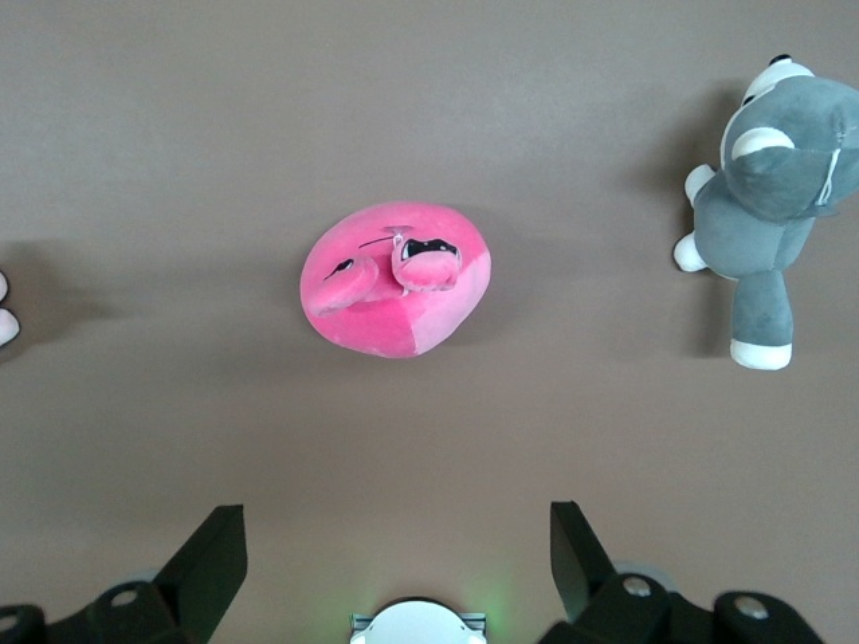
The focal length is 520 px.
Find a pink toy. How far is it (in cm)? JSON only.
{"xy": [395, 275], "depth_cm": 40.8}
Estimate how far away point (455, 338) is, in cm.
60.2
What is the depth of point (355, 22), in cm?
51.7
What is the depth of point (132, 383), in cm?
62.8
